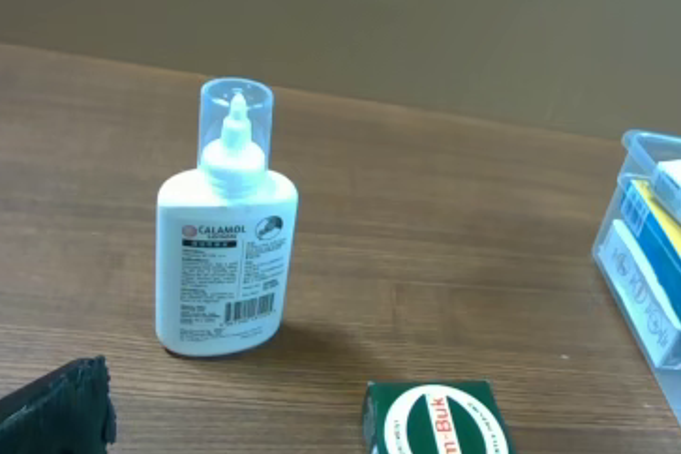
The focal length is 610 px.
Euclidean distance the green Zam-Buk box at pixel <441, 453> to the bottle at pixel <226, 201> = 142 millimetres.
the bottle camera distance = 263 millimetres.
the bottle width across = 61 millimetres.
